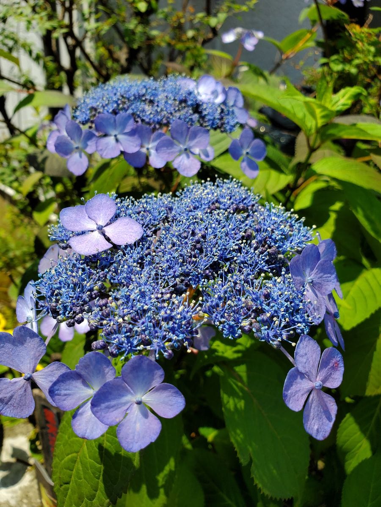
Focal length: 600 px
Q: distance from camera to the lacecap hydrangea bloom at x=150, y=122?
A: Roughly 0.346m.
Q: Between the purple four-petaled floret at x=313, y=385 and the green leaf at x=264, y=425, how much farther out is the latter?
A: Roughly 0.061m.
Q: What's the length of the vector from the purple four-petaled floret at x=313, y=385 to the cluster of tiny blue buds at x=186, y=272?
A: Roughly 0.069m.
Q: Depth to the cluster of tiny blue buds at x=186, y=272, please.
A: Roughly 0.253m.
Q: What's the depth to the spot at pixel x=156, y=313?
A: Roughly 0.239m.
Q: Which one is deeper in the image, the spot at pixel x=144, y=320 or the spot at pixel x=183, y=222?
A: The spot at pixel x=183, y=222.
